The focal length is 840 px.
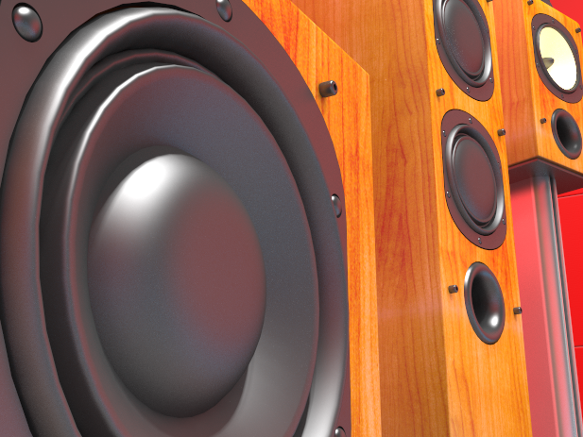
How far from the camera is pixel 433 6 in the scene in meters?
1.08

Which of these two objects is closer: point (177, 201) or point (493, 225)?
point (177, 201)

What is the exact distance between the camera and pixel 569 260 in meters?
2.75

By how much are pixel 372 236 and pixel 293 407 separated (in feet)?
0.51

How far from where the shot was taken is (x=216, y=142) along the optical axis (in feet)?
1.38

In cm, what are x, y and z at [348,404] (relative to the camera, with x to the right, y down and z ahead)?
(3, 10, 48)

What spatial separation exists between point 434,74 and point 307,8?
0.83 feet

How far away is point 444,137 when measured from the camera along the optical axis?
1.03 metres

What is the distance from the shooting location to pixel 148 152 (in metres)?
0.38

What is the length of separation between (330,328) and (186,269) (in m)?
0.14

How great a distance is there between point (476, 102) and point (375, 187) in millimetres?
202

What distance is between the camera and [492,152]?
112 centimetres

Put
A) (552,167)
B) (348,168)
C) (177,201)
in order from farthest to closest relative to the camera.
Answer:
(552,167), (348,168), (177,201)

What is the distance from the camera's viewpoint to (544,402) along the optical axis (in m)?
1.47

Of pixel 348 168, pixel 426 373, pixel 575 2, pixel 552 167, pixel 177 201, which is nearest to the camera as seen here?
pixel 177 201

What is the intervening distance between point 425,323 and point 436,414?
0.10m

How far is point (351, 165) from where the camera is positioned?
533 mm

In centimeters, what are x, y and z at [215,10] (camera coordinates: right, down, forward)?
(-4, -10, 42)

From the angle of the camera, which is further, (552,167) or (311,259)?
(552,167)

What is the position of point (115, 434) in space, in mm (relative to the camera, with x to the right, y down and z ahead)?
(-64, 78, 308)

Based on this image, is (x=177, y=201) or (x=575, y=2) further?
(x=575, y=2)

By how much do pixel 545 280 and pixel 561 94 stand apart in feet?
1.19

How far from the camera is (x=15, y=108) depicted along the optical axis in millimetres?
290
